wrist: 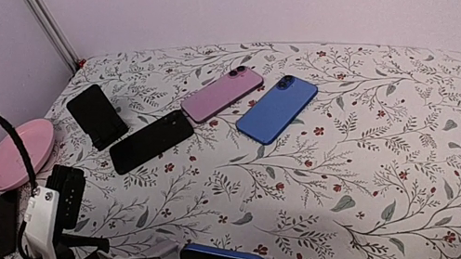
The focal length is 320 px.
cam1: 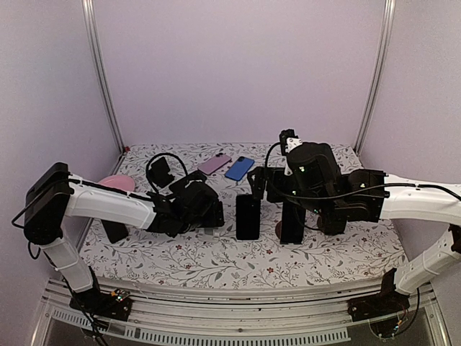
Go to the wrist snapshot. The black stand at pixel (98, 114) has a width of 2.7 inches.
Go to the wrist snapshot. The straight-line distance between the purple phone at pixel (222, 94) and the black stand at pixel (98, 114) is 8.8 inches.
